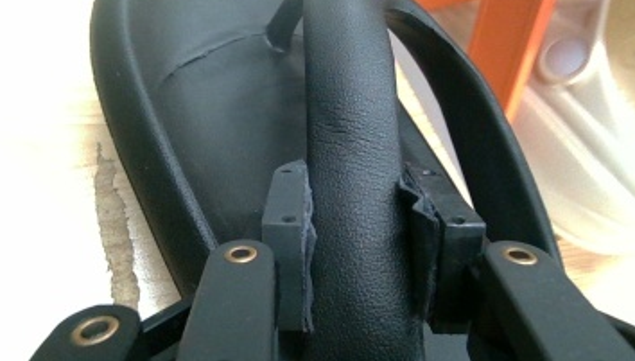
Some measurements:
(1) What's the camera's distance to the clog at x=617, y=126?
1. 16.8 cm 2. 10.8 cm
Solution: 1
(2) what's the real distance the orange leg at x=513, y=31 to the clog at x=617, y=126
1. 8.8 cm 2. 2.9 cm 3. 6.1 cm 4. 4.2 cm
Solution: 3
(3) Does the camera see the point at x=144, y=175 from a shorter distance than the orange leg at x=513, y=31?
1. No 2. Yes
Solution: 2
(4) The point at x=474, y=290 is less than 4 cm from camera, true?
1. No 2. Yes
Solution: 1
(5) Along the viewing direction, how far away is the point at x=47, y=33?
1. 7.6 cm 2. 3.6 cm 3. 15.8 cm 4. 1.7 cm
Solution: 3
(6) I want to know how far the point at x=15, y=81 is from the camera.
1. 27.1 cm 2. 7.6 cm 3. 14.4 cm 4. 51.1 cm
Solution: 3
